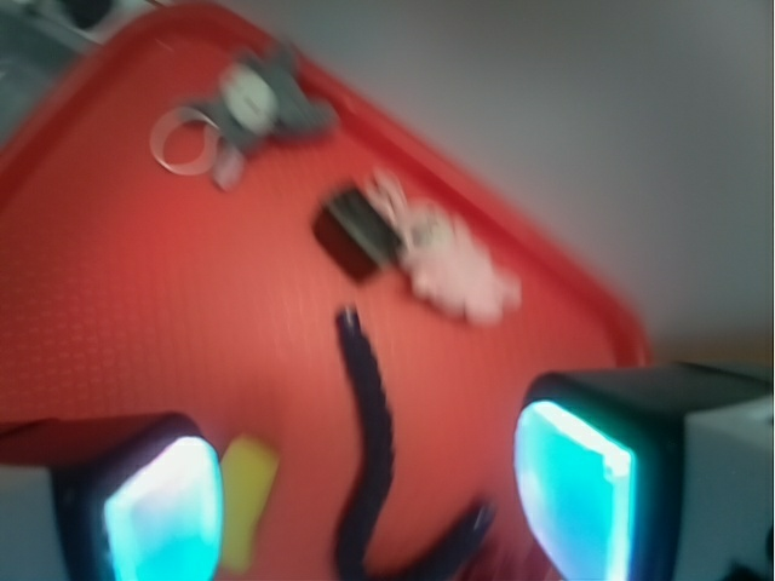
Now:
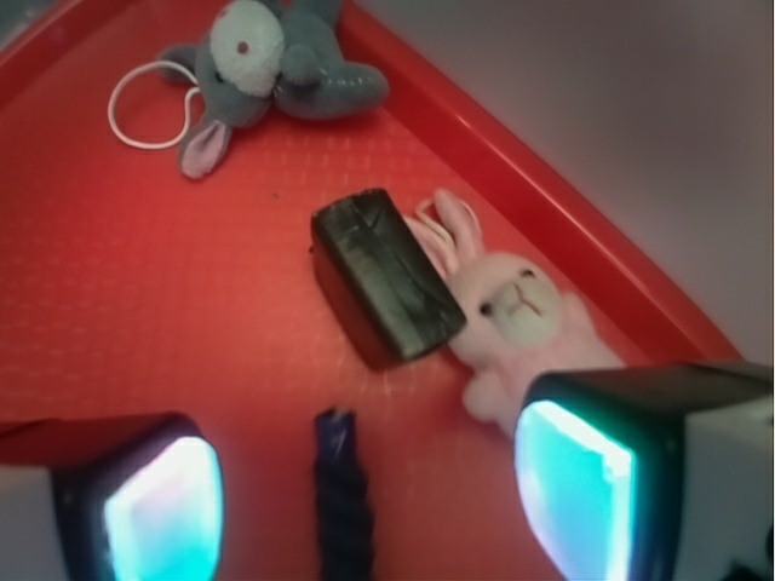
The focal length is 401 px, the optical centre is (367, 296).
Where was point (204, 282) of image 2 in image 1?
[249, 254]
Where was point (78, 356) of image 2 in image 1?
[181, 311]
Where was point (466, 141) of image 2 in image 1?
[390, 146]
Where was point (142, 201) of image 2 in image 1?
[195, 210]
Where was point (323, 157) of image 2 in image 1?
[304, 166]
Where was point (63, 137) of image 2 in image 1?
[124, 173]
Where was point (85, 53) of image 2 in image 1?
[118, 108]
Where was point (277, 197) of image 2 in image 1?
[281, 195]
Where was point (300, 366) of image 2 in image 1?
[317, 293]
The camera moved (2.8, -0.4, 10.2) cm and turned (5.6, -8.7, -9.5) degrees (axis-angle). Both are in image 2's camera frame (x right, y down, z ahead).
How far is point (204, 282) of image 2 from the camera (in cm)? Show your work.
Same point in image 1: (249, 254)
Lens distortion: small
With the camera's turn undone = (249, 254) rotated by (-5.6, 8.7, 9.5) degrees = (318, 281)
Shift in x = 318 − 204 = 114 px
Pixels from centre = 318 − 367 = -49 px
Depth = (focal length × move right − pixels from centre × move ahead) / shift = (401 × 2.8 − (-49) × 10.2) / 114 = (1122.8 − (-499.8)) / 114 = 1622.6 / 114 = 14.2 cm
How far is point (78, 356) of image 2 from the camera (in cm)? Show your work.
Same point in image 1: (181, 311)
Lens distortion: too large to triangulate
Depth by eye ≈ 13.2 cm
